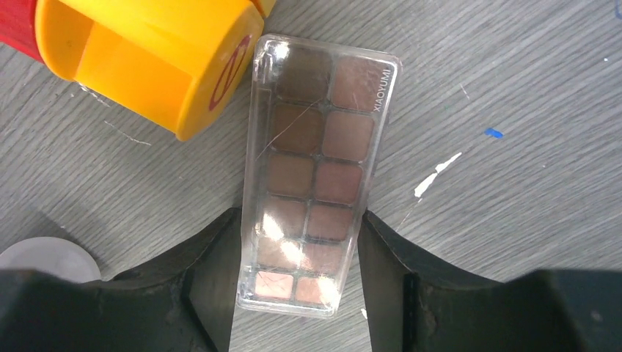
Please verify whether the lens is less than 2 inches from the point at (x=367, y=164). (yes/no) no
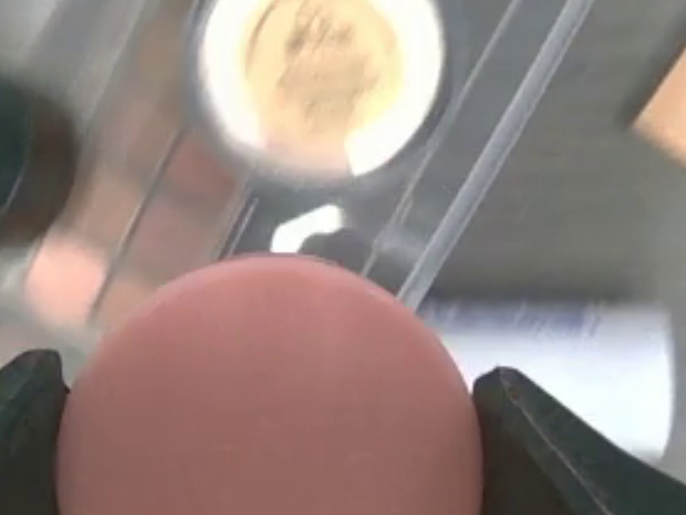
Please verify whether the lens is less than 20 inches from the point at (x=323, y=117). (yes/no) yes
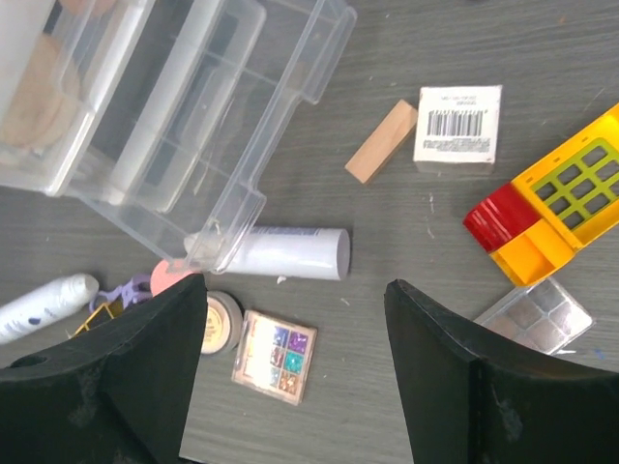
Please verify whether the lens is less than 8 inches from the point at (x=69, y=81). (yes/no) no
